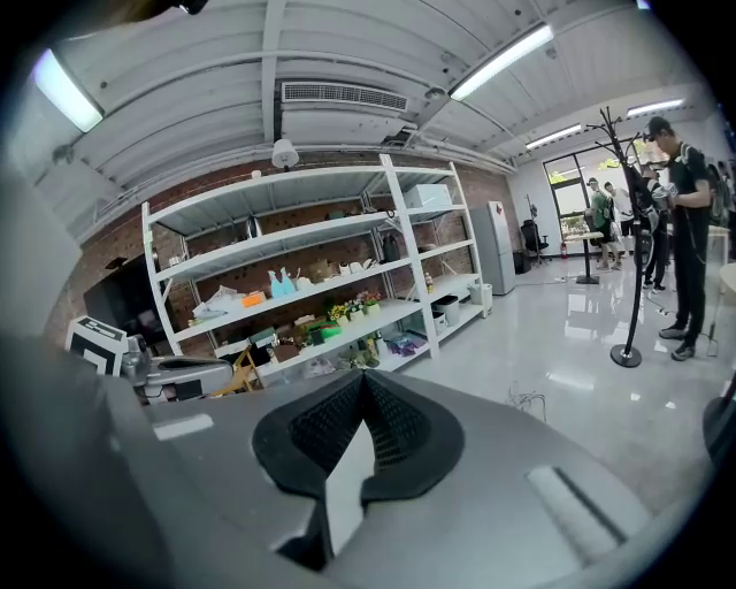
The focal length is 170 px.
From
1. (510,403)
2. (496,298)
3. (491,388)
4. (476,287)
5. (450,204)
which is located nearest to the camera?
(510,403)

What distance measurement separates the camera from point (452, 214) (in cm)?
248.8

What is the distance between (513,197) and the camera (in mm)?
3545

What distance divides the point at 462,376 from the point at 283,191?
80.41 inches

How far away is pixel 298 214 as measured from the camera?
1599 millimetres

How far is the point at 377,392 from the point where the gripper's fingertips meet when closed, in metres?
0.020

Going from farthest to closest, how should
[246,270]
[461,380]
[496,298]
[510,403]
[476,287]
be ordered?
[496,298], [476,287], [246,270], [461,380], [510,403]

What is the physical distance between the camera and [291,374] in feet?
5.213

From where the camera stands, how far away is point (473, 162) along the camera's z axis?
2576 millimetres

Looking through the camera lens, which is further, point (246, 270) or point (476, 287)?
point (476, 287)

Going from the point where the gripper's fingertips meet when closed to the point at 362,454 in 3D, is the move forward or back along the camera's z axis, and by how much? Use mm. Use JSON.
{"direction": "forward", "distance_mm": 709}

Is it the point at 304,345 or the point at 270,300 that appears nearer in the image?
the point at 270,300

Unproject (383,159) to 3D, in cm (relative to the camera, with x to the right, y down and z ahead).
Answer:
(15.1, -113.4, 125.0)

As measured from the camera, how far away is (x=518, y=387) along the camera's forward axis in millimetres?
870

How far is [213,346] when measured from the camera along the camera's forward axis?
1.297m

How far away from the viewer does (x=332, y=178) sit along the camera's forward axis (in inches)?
48.91

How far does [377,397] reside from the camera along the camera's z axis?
0.093 meters

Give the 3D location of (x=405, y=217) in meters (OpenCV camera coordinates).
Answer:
(0.329, -0.626, 1.353)

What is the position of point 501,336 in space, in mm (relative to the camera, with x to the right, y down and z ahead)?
(1371, 432, 1462)

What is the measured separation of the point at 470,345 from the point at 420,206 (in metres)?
1.446

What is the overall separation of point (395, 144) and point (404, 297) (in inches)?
82.52

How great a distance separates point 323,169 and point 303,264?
2.927 feet

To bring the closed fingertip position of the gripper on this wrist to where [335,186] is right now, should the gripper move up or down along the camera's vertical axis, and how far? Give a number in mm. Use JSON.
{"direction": "up", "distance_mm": 1014}

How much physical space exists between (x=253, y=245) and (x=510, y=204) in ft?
18.300

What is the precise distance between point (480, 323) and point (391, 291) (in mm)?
1144

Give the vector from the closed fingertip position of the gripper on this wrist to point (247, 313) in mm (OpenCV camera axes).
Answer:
(-724, 71, 851)
